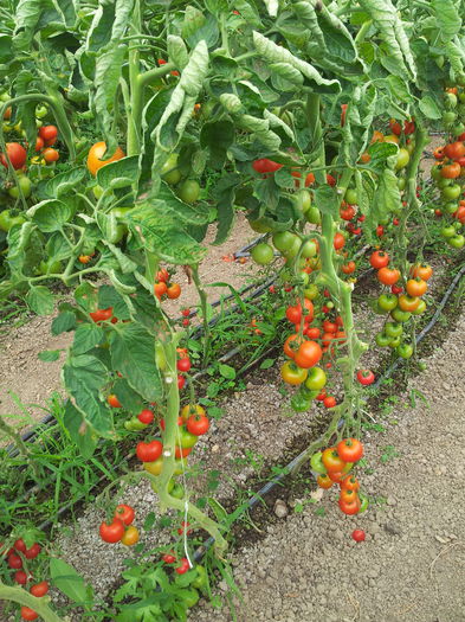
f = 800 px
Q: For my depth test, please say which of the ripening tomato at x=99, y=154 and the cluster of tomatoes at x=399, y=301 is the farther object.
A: The cluster of tomatoes.
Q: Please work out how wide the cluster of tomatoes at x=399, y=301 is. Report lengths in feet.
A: 0.4 feet.
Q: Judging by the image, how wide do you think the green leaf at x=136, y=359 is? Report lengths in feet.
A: 0.2 feet.
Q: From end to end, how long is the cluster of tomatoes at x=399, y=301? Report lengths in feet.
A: 0.9 feet.
